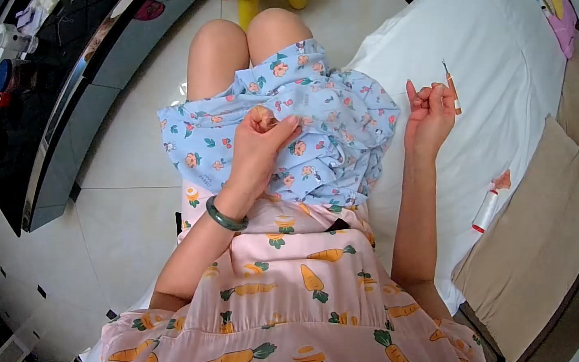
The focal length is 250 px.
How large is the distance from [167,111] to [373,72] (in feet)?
1.267

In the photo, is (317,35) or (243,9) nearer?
(243,9)

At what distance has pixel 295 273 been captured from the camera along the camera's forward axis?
33.3cm

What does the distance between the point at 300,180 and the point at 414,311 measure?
0.256 m

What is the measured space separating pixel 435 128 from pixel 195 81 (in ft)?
1.229

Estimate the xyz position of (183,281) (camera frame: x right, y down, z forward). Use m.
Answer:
(-0.152, 0.147, 0.317)

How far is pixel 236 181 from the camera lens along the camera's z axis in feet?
1.026

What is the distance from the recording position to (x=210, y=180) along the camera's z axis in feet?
1.230

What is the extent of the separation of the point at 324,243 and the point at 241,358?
214mm

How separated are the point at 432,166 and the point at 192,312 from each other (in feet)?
1.214

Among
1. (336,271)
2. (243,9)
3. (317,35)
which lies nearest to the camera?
(336,271)

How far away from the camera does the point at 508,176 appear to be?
0.511 metres

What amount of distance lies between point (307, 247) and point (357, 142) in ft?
0.608

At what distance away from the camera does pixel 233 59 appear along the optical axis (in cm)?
34.3

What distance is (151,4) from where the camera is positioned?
0.693 metres

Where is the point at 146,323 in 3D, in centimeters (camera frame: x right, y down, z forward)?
(-16.7, 17.1, 22.4)

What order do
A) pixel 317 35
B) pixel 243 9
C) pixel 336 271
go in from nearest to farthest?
pixel 336 271 → pixel 243 9 → pixel 317 35

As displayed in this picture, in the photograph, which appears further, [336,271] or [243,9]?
[243,9]

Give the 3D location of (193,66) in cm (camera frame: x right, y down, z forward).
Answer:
(-15.3, -18.6, 35.2)

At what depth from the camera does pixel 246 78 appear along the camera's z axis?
1.161 ft

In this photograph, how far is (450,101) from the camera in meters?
0.313

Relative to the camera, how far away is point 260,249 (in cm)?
35.3
